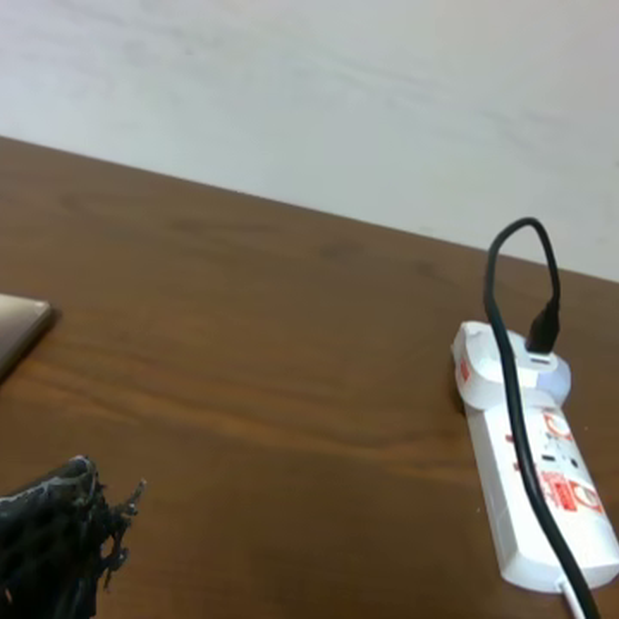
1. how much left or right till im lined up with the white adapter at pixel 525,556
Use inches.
3 right
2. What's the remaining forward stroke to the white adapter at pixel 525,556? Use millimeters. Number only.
123
